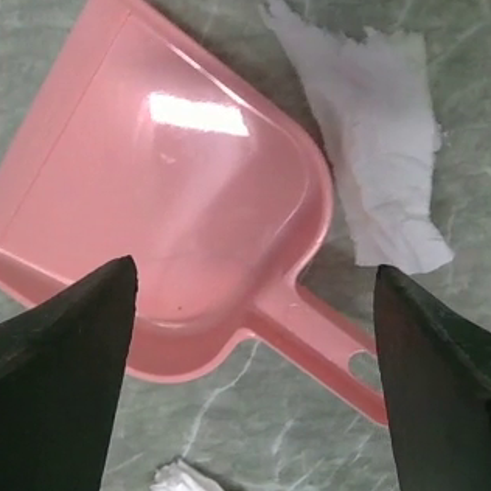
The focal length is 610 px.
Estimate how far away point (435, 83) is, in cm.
24.3
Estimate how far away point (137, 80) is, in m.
0.241
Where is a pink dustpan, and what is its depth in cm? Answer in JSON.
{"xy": [157, 215], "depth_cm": 26.8}
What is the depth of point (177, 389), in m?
0.312
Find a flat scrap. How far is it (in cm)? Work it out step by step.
Position in the image: (381, 145)
Edges: (324, 140), (431, 99)
Span in pixels = sqrt((431 - 324)^2 + (140 - 99)^2) = 115 px
Actual span ≈ 4.5 cm
Distance = focal length * actual span / span in pixels = 610 * 4.5 / 115 = 23.9 cm
